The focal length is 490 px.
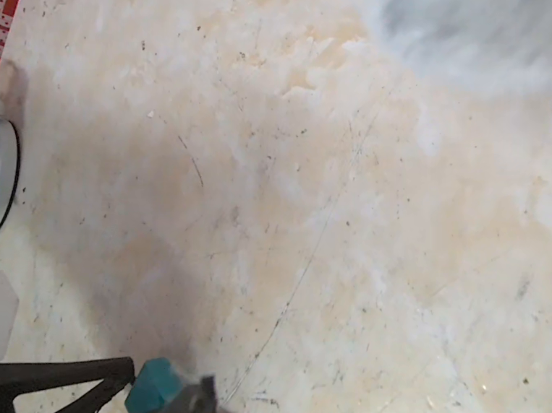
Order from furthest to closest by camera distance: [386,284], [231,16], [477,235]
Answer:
[231,16]
[386,284]
[477,235]

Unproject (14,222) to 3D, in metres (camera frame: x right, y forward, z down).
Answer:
(-0.241, 0.536, 0.009)

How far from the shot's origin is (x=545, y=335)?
7.06 inches

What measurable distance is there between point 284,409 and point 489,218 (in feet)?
0.473

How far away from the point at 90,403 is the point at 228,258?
0.118 m

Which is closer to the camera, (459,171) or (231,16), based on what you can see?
(459,171)

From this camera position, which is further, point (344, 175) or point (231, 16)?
point (231, 16)

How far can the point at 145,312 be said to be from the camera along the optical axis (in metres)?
0.367

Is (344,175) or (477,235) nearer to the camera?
(477,235)

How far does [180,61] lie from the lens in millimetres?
378

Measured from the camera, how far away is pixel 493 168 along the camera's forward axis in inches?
7.83

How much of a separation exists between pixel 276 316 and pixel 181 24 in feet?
0.736

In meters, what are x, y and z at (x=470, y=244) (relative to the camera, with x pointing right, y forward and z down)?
(0.086, 0.204, 0.016)

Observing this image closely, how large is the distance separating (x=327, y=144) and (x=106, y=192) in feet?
0.734

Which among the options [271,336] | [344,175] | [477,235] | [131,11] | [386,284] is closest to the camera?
[477,235]

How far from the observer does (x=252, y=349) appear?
291 mm

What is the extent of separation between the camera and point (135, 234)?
0.388 metres

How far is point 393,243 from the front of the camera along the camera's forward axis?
0.232 metres

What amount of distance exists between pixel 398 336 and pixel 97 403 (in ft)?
0.680

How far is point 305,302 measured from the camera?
26.7cm

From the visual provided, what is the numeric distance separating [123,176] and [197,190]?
0.309 feet

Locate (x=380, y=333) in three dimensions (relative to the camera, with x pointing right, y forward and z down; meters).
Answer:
(0.051, 0.233, 0.055)

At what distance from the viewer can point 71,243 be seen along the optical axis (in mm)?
451
